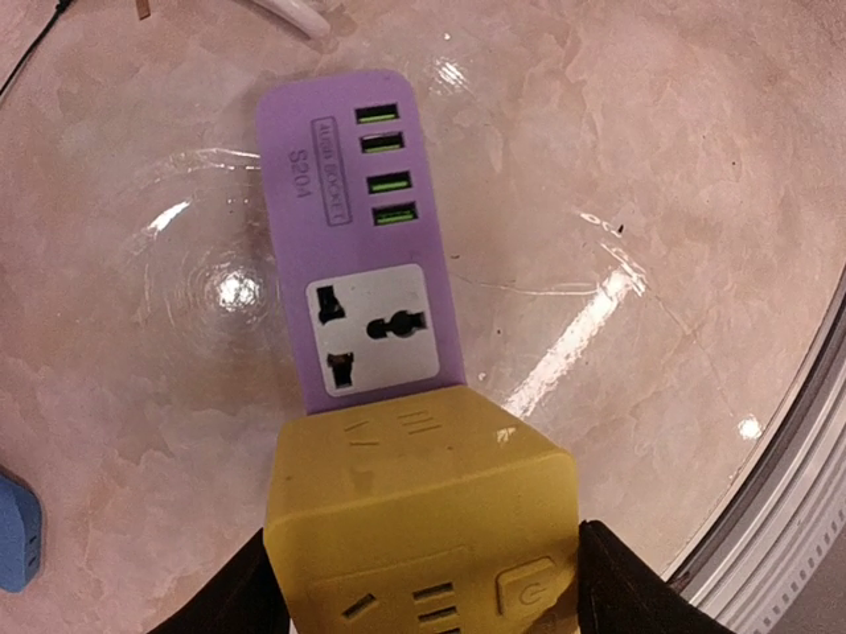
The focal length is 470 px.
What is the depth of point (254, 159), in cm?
15.2
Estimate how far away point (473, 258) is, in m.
0.169
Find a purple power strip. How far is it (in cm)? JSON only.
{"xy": [333, 132], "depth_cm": 12.6}
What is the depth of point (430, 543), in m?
0.076
